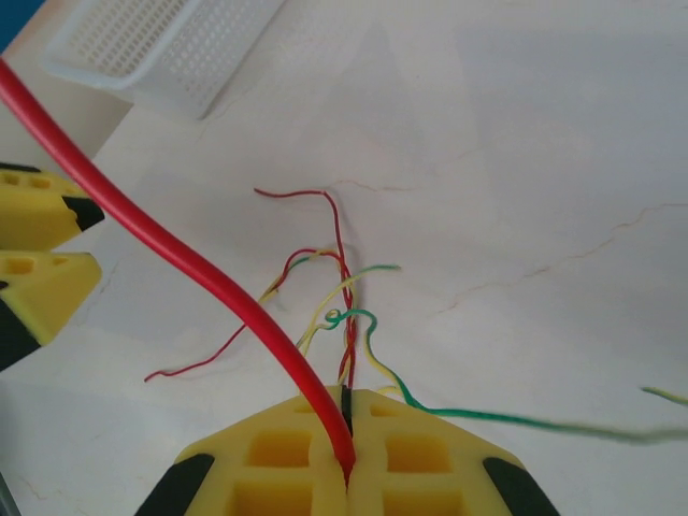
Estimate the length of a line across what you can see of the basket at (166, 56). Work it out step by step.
Actual size ≈ 25.9 cm
Edges: (44, 59), (242, 59)
Size in the image = 242 − 44 = 198 px
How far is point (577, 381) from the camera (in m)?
0.249
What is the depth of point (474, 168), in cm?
33.5
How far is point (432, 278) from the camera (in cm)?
31.2
